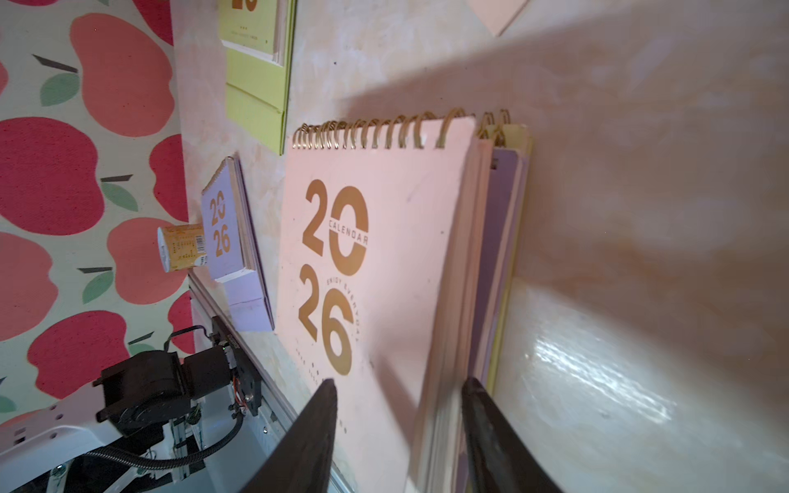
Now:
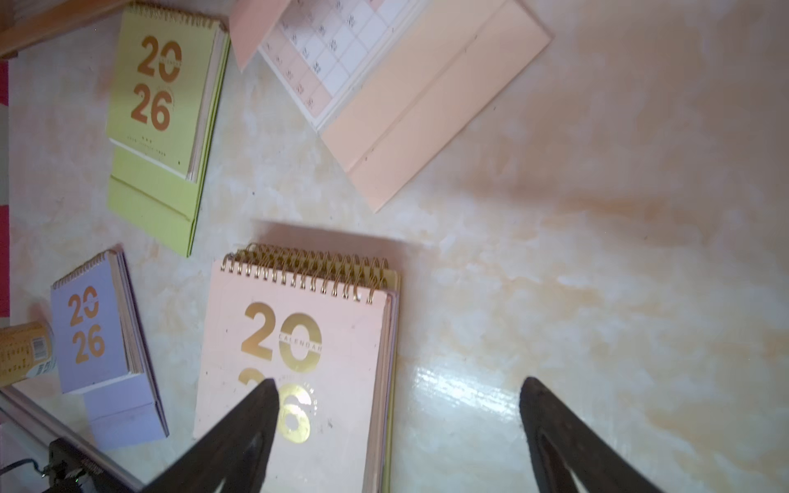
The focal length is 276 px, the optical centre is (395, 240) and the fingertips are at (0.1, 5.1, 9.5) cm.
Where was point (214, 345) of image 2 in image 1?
[286, 237]
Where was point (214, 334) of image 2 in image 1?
[286, 224]
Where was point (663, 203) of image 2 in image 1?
out of view
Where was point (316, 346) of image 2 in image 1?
[362, 235]
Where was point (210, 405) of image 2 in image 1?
[283, 299]
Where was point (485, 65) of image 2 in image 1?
out of view
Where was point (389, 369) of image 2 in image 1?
[488, 286]
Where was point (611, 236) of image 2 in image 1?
out of view
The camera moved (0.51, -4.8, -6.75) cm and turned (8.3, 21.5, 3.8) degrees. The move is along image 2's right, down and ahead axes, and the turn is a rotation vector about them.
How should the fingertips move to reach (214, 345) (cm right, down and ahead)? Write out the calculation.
Match in image 1: (286, 237)
Lens distortion: small
With the camera's turn undone = (286, 237) rotated by (-8.3, -21.5, -3.8) degrees = (136, 296)
Shift in x = 136 - 214 = -78 px
Pixels from centre = 136 - 395 = -259 px
Depth = (focal length · move right - pixels from centre · move ahead) / shift = (276 · 0.51 - (-259) · (-6.75)) / (-78) = (140.76 - 1748.25) / (-78) = -1607.49 / (-78) = 20.6 cm
Right of the camera ≈ -13.5 cm
Down from the camera ≈ 7.3 cm
From the fingertips = (right, down, depth) - fingertips = (-13.5, 7.3, 20.6) - (0.1, 5.1, 9.5) = (-13.6, 2.2, 11.1) cm
Between the fingers? no
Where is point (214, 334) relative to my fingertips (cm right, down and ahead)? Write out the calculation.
Match in image 1: (286, 224)
Lens distortion: small
With the camera's turn undone = (286, 224) rotated by (-8.3, -21.5, -3.8) degrees = (136, 279)
Shift in x = 136 - 214 = -78 px
Pixels from centre = 136 - 395 = -259 px
Depth = (focal length · move right - pixels from centre · move ahead) / shift = (276 · 0.51 - (-259) · (-6.75)) / (-78) = (140.76 - 1748.25) / (-78) = -1607.49 / (-78) = 20.6 cm
Right of the camera ≈ -13.5 cm
Down from the camera ≈ 6.5 cm
From the fingertips = (right, down, depth) - fingertips = (-13.5, 6.5, 20.6) - (0.1, 5.1, 9.5) = (-13.6, 1.4, 11.1) cm
Between the fingers? no
